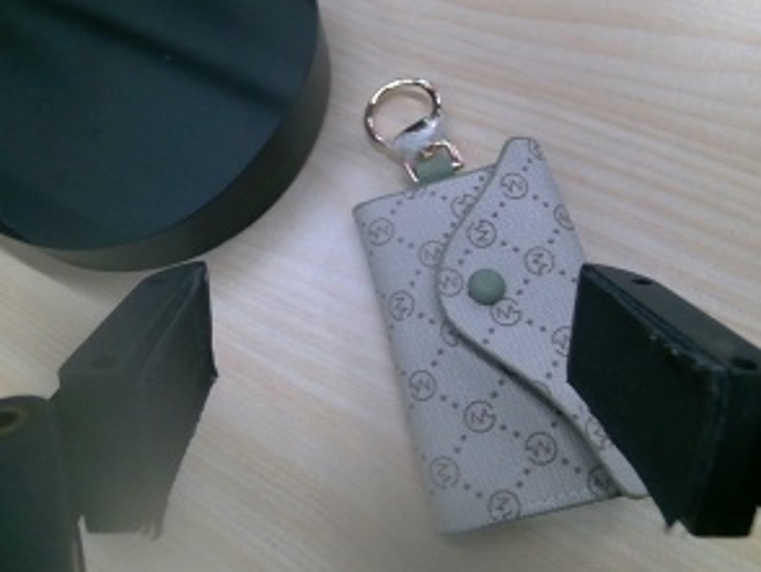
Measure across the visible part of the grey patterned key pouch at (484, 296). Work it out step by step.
True size ~ 14.2 cm
Endpoints: (428, 83), (541, 511)
Size in the image = sqrt((541 - 428)**2 + (511 - 83)**2) = 443 px
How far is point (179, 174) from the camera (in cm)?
20.9
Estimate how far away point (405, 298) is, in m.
0.166
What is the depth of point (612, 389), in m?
0.088
